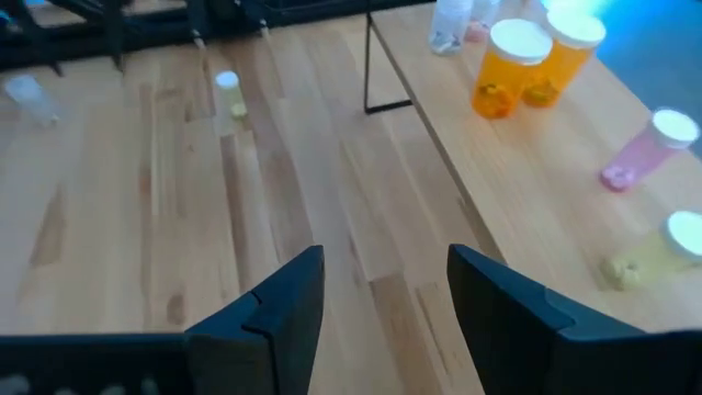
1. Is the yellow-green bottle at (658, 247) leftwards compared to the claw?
No.
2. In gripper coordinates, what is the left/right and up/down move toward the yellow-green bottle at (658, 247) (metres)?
right 0.152 and down 0.035
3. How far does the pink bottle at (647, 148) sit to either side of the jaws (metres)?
right 0.178
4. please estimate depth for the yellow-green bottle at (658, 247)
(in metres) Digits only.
0.191
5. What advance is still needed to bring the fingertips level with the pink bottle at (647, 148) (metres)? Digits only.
0.132
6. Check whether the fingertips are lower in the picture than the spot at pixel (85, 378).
No.
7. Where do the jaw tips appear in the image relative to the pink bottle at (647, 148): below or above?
Below.
